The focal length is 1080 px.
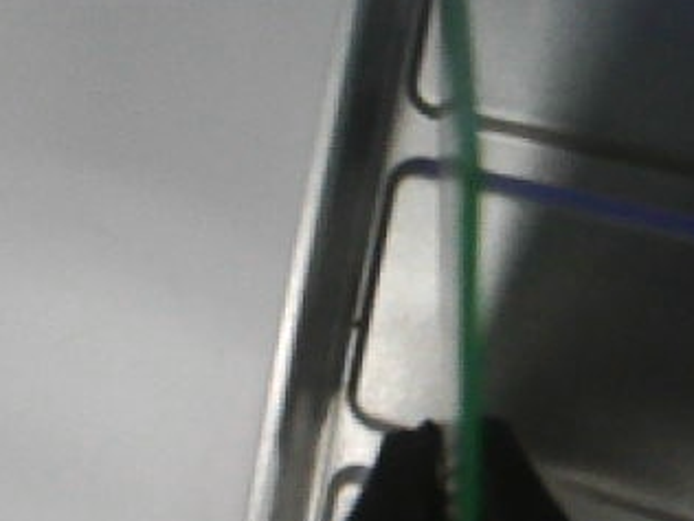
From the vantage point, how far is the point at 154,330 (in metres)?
0.167

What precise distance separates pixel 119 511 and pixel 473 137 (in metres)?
0.082

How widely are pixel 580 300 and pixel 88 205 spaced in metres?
0.078

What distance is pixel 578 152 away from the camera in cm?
13.5

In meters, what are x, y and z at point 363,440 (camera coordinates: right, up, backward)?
(0.002, -0.025, -0.152)

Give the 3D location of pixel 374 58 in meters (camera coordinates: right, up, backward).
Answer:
(0.004, 0.027, -0.144)

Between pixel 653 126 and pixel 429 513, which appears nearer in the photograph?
pixel 429 513

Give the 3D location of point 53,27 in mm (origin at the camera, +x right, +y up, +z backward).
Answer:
(-45, 36, -169)

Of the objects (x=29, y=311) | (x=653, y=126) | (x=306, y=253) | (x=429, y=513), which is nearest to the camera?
(x=429, y=513)

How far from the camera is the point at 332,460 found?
15.4cm

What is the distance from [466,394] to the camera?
14.4 centimetres

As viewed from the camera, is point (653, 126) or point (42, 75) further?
point (42, 75)

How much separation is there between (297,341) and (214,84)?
0.040 metres

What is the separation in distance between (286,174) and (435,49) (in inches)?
1.16

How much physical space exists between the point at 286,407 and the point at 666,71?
7.0 cm

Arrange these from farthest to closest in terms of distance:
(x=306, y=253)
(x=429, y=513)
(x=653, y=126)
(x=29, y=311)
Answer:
(x=29, y=311), (x=306, y=253), (x=653, y=126), (x=429, y=513)

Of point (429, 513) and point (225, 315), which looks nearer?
point (429, 513)

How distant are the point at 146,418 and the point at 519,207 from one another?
6.8 cm

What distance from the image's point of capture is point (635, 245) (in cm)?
13.4

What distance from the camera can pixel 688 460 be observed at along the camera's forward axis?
13.4cm

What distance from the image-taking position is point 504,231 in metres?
0.140

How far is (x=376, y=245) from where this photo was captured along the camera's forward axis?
14.8 cm

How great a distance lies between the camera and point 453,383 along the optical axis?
0.146 m
